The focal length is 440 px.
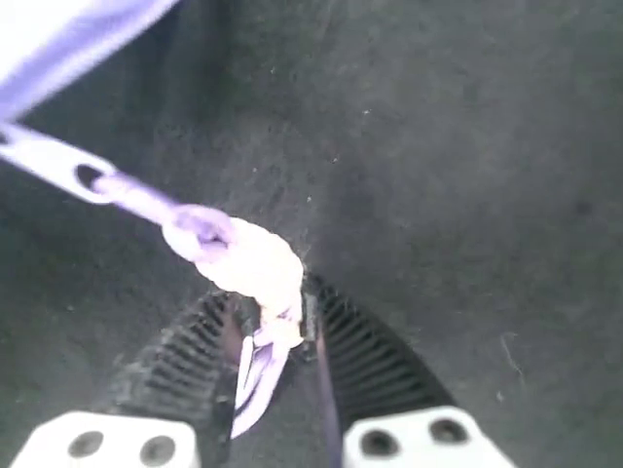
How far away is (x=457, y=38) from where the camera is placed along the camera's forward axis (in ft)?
0.460

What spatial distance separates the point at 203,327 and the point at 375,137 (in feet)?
0.273

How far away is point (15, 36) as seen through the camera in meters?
0.131

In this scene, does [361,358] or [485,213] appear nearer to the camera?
[361,358]

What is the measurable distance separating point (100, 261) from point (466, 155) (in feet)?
0.439

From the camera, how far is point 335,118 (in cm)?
14.7

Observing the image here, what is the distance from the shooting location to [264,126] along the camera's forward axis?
0.147 meters

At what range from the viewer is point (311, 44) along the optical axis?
0.460 feet

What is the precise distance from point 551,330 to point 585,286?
0.021 meters

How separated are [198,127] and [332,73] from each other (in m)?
0.048

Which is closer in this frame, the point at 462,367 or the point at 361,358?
the point at 361,358

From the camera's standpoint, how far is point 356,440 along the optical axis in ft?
0.249

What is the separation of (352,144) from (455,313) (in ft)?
0.246

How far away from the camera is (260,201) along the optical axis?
154mm

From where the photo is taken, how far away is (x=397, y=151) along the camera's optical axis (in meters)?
0.150

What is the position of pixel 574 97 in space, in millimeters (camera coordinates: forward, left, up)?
(146, -89, 43)

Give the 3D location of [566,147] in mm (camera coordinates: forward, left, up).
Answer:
(150, -88, 28)

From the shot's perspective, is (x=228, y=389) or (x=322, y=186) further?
(x=322, y=186)

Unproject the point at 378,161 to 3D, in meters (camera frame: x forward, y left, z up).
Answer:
(0.151, -0.025, 0.023)

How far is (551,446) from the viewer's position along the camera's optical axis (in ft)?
0.607

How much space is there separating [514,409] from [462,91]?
128 millimetres
